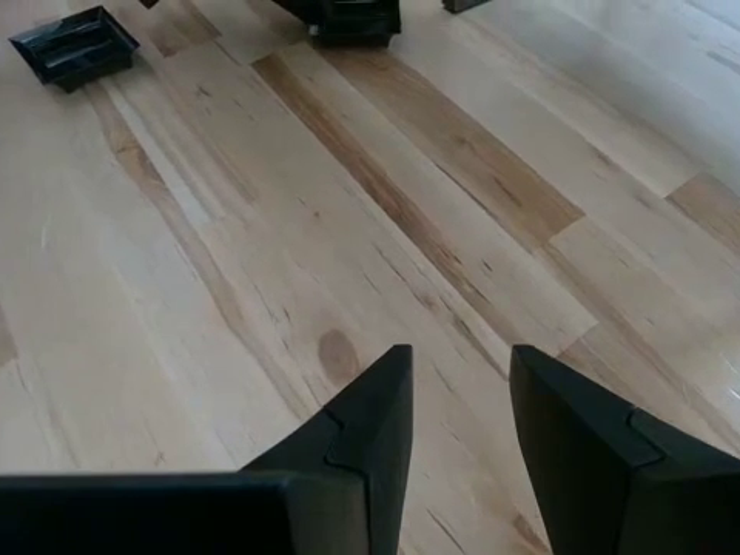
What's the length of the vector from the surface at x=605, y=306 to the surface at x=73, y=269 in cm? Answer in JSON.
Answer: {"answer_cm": 26.7}
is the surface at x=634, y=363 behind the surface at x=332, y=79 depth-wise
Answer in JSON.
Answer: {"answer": false}
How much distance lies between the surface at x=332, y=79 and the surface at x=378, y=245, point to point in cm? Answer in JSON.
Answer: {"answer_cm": 14.1}
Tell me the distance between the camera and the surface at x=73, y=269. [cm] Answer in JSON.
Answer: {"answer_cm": 26.8}
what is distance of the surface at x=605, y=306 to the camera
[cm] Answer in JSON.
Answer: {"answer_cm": 23.3}
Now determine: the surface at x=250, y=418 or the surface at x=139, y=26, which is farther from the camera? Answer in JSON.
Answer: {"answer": "surface at x=139, y=26"}
